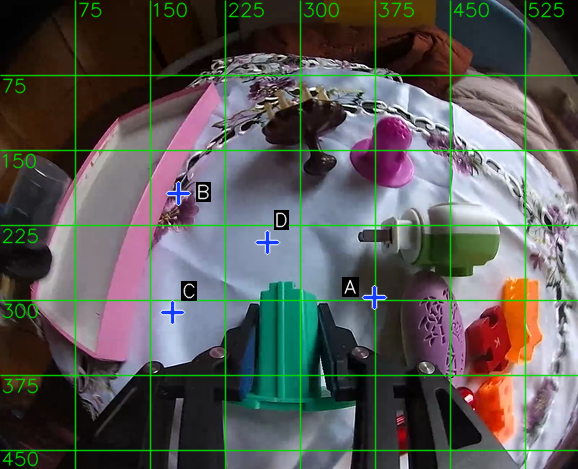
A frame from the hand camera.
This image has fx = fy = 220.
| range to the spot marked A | 0.126 meters |
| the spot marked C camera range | 0.130 meters |
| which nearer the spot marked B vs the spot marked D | The spot marked D |
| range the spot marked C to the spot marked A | 0.130 meters |
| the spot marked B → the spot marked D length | 0.094 meters |
